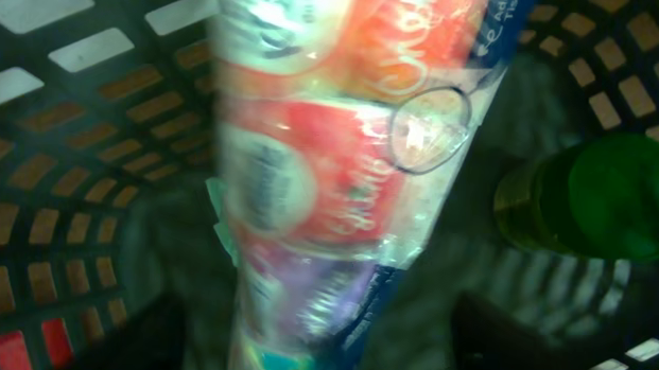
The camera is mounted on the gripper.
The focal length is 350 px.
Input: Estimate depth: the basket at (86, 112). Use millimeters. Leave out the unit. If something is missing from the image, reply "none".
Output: 153
